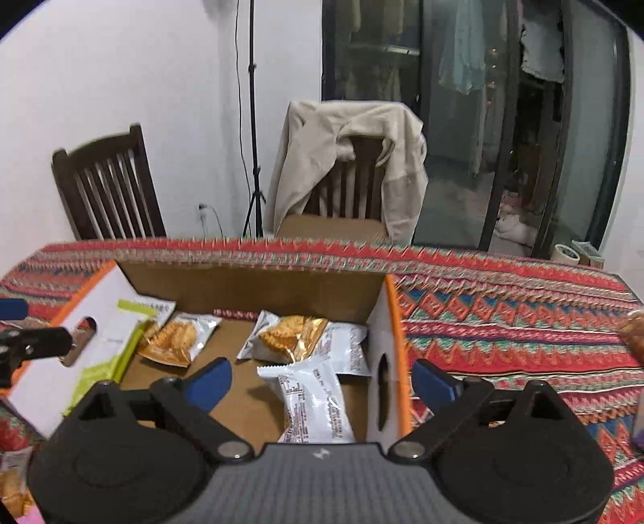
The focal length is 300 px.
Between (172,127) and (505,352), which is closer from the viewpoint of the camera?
(505,352)

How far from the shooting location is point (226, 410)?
0.751ft

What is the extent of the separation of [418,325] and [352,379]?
0.352 ft

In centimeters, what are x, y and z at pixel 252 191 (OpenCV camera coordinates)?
(-42.0, -60.3, 169.8)

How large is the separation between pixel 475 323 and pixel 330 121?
2.836ft

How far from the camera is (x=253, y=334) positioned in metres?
0.28

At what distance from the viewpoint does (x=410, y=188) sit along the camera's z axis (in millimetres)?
973

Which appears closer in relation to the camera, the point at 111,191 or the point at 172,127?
the point at 111,191

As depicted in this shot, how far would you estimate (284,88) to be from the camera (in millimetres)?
1338

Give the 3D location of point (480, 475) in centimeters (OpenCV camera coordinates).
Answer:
(3.0, 3.5, 4.3)

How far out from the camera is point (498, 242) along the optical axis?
6.581ft

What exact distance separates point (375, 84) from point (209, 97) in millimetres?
960

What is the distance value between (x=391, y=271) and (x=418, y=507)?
38.1 cm

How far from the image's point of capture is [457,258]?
1.443 feet

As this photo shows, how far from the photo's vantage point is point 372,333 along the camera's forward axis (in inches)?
10.98

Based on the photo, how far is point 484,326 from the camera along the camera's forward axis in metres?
0.31

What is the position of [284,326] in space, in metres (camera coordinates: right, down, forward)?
(-0.035, 0.032, 0.272)

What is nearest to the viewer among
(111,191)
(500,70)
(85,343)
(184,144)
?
(85,343)

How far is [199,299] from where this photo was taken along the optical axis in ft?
1.04

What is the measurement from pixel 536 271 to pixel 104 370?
612 millimetres

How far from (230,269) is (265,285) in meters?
0.04

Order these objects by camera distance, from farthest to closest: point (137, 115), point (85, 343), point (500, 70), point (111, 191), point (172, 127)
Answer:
point (500, 70)
point (172, 127)
point (137, 115)
point (111, 191)
point (85, 343)
